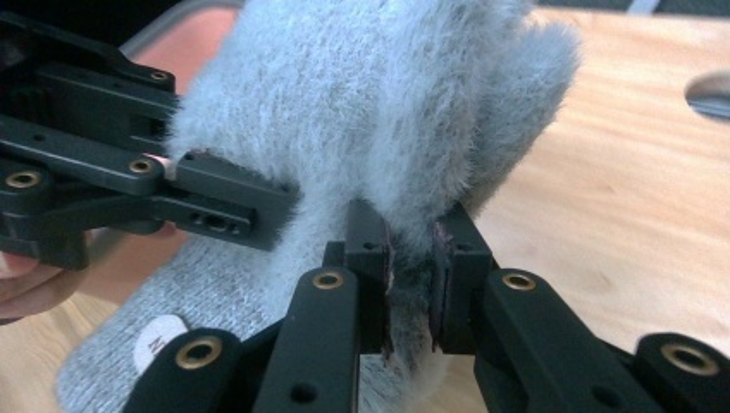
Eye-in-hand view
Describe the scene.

Two black grippers are holding a fuzzy grey fabric item above a light wooden surface. One gripper reaches in from the left and the other from the bottom of the view. Part of a person's hand is visible at the left edge.

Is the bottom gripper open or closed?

It is mostly closed, with its jaws pinching the grey fabric between them.

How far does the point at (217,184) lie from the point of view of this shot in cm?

8.5 cm

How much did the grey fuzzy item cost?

The photo doesn't show its price, so I can't tell.

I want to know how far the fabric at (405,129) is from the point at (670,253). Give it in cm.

21.1 cm

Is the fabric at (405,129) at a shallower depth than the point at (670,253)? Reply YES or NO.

YES

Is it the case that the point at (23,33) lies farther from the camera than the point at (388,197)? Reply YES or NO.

YES

